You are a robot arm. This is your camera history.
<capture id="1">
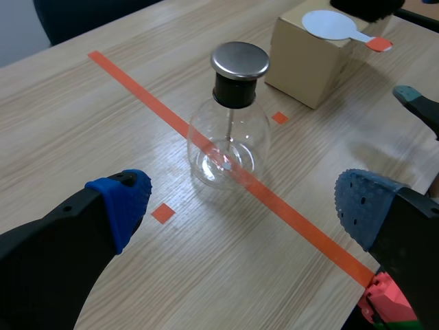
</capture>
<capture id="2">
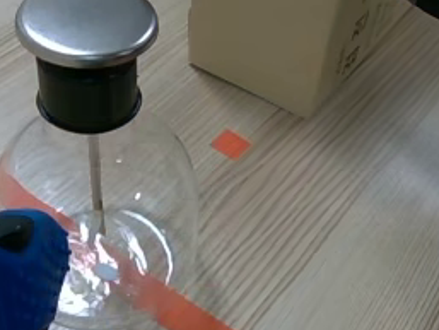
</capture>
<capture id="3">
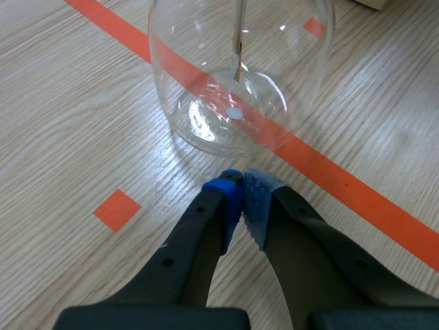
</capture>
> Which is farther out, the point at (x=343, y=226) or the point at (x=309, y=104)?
The point at (x=309, y=104)
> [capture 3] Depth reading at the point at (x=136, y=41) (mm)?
218 millimetres
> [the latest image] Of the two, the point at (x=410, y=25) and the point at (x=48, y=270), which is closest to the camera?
The point at (x=48, y=270)
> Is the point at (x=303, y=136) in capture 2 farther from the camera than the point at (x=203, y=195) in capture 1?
Yes
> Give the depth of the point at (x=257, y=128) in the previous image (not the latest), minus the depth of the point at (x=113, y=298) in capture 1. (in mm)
169 millimetres
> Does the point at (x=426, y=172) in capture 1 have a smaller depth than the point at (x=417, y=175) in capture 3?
No
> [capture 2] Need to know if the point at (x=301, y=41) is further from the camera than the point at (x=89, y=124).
Yes
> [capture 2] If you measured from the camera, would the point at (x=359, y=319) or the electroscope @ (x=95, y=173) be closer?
The electroscope @ (x=95, y=173)
